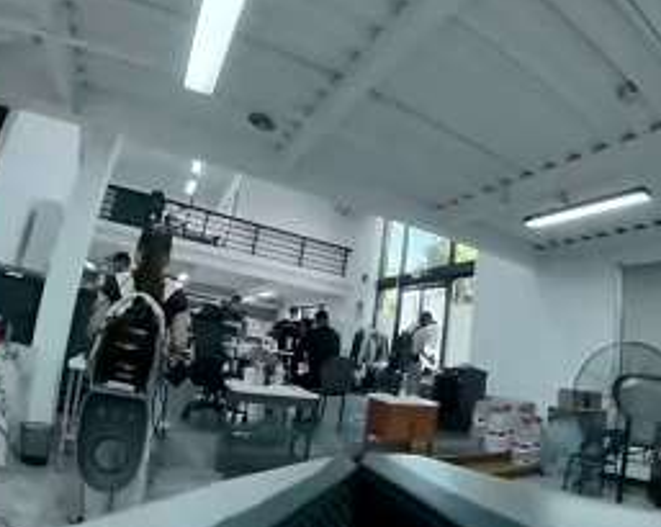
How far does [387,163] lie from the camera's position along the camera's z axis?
3.561m

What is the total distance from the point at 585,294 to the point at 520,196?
6.057 feet

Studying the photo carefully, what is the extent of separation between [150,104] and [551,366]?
17.046 ft

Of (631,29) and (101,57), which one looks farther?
(101,57)

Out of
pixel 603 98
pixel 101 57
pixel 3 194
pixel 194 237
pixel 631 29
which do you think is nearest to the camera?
pixel 631 29

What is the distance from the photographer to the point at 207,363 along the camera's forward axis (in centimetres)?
370.3

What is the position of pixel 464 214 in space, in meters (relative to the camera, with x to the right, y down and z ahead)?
(1.414, -0.524, 3.953)

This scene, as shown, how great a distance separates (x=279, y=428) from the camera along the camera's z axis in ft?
12.256

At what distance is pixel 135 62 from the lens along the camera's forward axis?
2335 millimetres

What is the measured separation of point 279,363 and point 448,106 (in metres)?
2.480

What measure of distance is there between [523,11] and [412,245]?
12.114ft

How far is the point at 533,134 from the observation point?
2.664 m

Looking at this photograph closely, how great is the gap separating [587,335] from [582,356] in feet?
0.848

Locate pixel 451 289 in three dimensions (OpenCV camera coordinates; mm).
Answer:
(1565, 331, 4864)

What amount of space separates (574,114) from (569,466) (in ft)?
10.849

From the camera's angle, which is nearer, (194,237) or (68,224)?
(68,224)

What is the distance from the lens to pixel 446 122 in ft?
9.051

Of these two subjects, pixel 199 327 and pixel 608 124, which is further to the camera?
pixel 199 327

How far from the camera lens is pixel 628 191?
2614mm

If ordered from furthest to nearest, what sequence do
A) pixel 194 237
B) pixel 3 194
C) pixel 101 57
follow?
1. pixel 194 237
2. pixel 3 194
3. pixel 101 57

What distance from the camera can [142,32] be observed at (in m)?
2.225

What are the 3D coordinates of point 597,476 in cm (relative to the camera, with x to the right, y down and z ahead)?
(283.2, 227.1, 328.1)

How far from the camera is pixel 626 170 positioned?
2810mm
